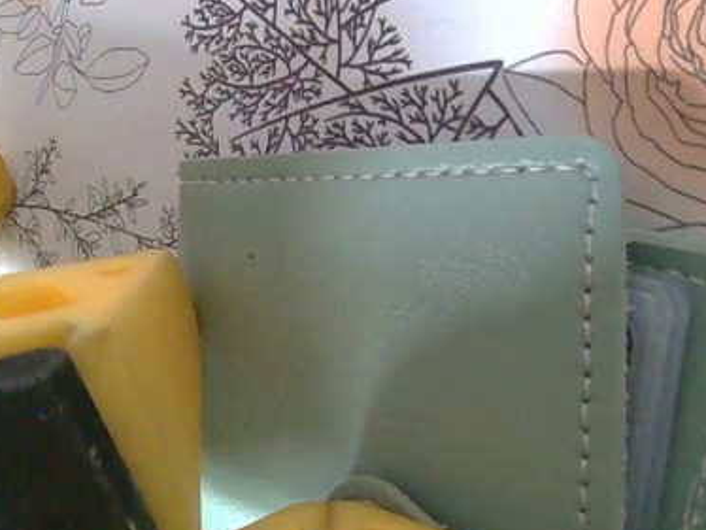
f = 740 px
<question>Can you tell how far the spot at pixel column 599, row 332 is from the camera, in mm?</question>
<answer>74 mm</answer>
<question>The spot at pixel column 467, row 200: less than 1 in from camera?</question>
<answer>nope</answer>
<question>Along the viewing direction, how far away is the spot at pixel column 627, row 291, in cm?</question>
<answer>8.1 cm</answer>
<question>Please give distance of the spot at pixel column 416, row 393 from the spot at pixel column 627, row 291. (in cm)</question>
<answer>2.6 cm</answer>
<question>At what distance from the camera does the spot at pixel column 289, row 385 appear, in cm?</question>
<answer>9.8 cm</answer>
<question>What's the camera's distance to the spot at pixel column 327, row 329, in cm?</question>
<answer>9.3 cm</answer>
